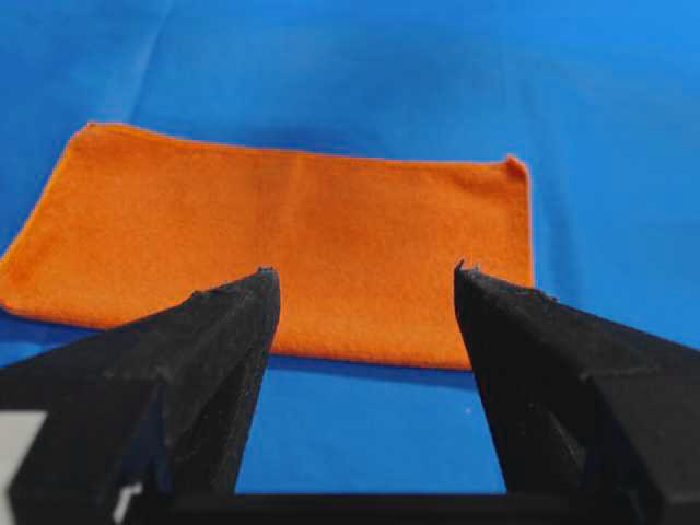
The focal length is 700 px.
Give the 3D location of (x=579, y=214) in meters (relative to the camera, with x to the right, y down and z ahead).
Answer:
(0.151, -0.027, 0.435)

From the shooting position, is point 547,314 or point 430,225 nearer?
point 547,314

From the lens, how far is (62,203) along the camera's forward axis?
42.3cm

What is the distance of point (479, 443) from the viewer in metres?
0.344

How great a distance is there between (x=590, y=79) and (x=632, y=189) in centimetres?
11.1

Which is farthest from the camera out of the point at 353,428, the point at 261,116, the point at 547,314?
the point at 261,116

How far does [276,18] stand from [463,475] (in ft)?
1.255

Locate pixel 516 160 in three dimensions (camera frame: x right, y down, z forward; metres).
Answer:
(0.116, -0.063, 0.449)

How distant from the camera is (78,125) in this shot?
47.2cm

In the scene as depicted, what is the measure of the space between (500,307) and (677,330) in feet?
1.016

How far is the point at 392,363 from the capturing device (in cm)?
36.7

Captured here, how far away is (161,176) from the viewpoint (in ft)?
1.444

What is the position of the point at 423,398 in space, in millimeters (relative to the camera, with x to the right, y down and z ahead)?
(44, 72, 358)

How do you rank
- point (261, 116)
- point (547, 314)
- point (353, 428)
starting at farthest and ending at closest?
1. point (261, 116)
2. point (353, 428)
3. point (547, 314)

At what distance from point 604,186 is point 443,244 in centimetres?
12.5

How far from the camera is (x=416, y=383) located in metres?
0.363

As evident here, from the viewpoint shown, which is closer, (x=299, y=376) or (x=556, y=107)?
(x=299, y=376)

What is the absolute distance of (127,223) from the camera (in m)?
0.415

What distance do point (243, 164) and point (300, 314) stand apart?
122 mm

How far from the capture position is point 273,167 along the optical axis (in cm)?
44.4

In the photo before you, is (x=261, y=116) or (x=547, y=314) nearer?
(x=547, y=314)

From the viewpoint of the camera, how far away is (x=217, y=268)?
15.53 inches

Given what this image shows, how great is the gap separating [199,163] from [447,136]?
0.550 ft
